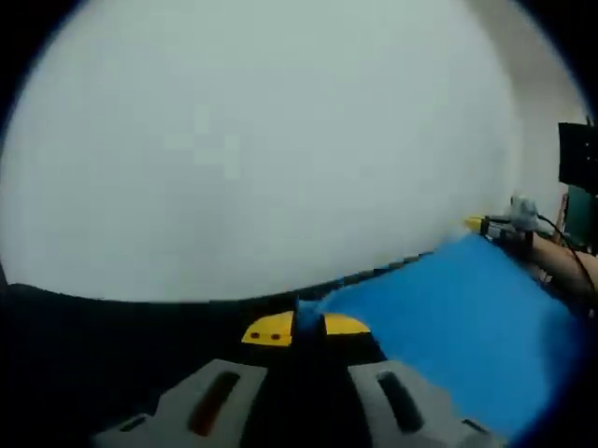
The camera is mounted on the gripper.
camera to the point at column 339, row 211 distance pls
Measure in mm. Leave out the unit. 235
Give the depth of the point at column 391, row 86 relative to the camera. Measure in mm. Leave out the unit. 203
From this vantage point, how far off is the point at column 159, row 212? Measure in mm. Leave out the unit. 152
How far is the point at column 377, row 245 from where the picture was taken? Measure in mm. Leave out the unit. 285
